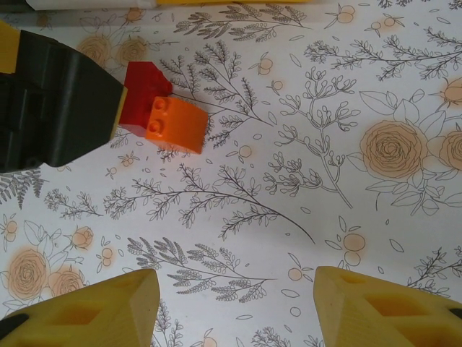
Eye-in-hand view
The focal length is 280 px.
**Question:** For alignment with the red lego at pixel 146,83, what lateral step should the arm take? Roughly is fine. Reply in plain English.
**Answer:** Seen from the wrist camera, the red lego at pixel 146,83 is offset from the fingertips by 0.06 m to the left.

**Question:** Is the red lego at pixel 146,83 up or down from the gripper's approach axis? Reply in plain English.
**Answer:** To aim directly at the red lego at pixel 146,83, the end effector must shift, in its own frame, up.

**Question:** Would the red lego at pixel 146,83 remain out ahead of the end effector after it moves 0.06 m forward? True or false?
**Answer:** True.

